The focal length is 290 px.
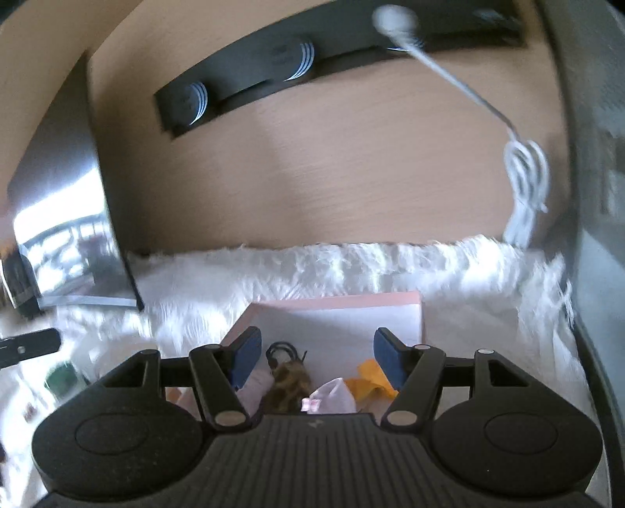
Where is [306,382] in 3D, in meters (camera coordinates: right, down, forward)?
(-0.011, 0.112, 0.264)

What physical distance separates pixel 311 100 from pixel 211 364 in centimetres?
32.4

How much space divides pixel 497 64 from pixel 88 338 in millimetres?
716

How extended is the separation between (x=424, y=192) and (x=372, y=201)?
0.065m

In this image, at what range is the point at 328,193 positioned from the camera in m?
0.361

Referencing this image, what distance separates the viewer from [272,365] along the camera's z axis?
33.1cm

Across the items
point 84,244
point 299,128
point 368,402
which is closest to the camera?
point 368,402

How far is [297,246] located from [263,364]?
0.560 feet

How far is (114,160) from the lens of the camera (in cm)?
45.3

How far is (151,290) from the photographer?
44.3 centimetres

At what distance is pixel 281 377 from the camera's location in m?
0.268

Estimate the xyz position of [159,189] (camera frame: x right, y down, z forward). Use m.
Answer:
(-0.278, -0.133, 0.448)

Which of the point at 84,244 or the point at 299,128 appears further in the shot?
the point at 84,244

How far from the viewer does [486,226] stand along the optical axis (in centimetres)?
30.9

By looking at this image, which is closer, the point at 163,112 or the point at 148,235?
the point at 163,112

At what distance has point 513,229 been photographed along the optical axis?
26.7 centimetres

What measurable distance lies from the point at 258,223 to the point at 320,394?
0.274 m

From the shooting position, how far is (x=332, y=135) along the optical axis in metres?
0.323

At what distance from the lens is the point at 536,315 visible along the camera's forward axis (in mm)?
231

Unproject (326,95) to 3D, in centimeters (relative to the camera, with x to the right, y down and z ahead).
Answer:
(1.1, -19.9, 30.0)

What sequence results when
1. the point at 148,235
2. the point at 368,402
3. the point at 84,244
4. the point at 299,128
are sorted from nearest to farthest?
the point at 368,402
the point at 299,128
the point at 84,244
the point at 148,235

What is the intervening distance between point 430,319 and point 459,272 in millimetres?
69

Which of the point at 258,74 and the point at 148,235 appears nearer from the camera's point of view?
the point at 258,74
